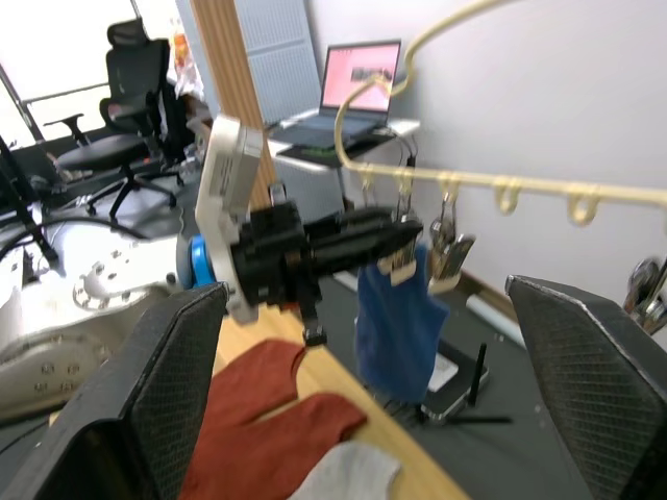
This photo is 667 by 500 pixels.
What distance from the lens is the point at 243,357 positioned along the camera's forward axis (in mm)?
464

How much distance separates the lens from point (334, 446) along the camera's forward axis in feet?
1.184

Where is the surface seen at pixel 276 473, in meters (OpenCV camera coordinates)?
(-0.049, 0.194, 0.348)

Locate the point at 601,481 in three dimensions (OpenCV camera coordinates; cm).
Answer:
(4.7, 4.1, 7.0)

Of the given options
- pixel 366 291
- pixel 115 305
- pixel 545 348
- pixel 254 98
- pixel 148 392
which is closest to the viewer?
pixel 148 392

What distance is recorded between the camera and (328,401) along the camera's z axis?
15.71 inches

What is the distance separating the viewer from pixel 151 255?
23.9 centimetres

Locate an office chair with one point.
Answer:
(130, 63)

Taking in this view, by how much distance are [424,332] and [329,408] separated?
0.131 meters

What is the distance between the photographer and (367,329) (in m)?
0.332

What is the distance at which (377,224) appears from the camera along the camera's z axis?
0.819 ft

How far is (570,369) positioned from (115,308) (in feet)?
0.720

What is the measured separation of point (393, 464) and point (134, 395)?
1.079 feet

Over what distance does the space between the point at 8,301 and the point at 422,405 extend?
96.4cm

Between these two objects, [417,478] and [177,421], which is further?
[417,478]

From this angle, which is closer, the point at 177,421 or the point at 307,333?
the point at 177,421

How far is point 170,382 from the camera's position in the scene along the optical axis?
70 mm

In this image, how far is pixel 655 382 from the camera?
60 mm
